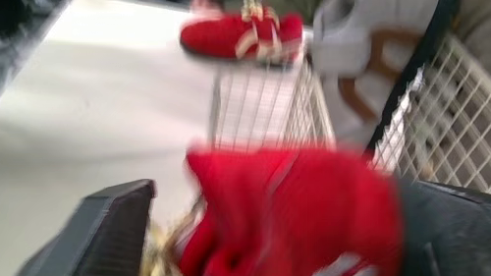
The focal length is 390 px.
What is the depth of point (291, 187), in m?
0.094
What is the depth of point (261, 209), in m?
0.095
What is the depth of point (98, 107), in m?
0.387
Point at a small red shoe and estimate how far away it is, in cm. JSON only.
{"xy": [252, 33], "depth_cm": 49.9}
